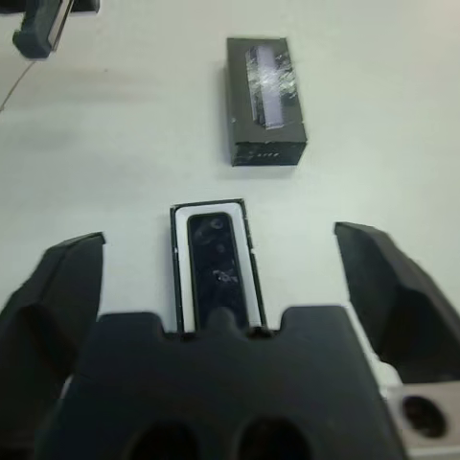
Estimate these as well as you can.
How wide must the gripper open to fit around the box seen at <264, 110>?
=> Approx. 5.4 cm
